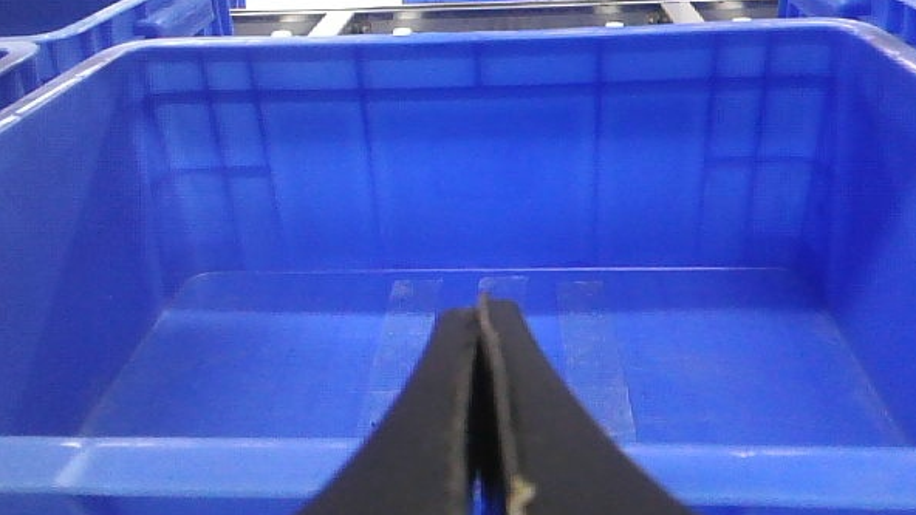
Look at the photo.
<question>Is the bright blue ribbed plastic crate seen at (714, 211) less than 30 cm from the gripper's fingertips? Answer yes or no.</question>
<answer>no</answer>
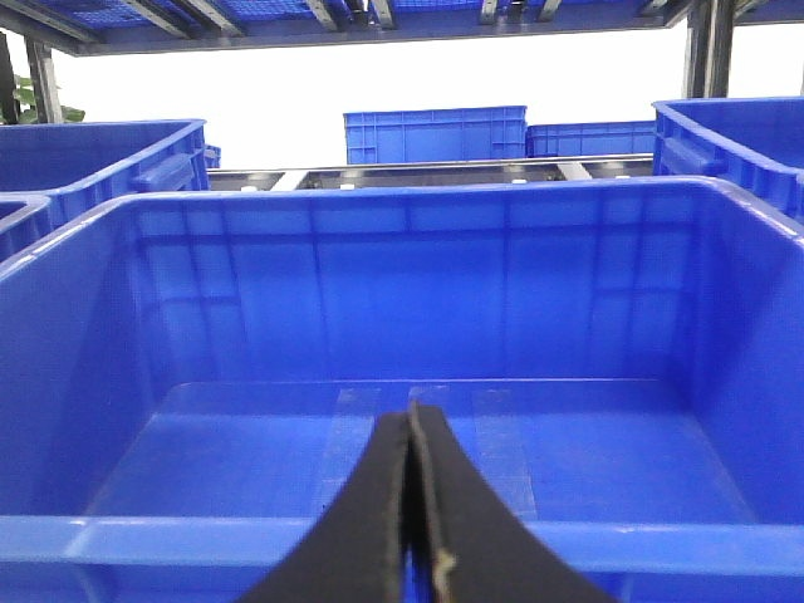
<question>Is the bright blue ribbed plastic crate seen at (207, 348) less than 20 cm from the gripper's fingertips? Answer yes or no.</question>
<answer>no</answer>
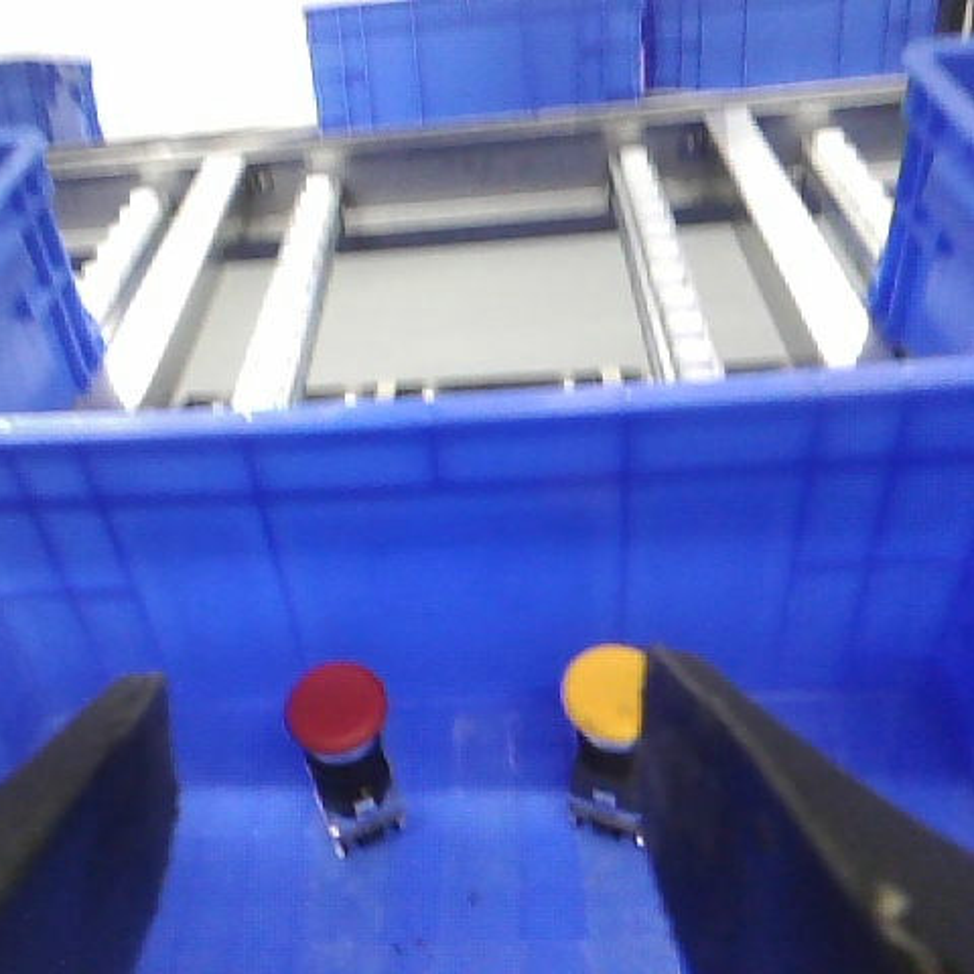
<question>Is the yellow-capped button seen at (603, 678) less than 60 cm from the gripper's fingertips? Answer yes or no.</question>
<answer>yes</answer>
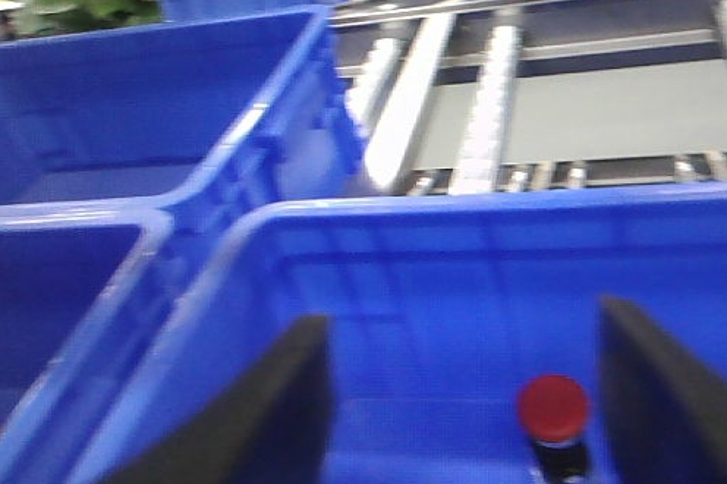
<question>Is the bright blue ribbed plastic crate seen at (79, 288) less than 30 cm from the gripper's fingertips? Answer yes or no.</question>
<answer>no</answer>
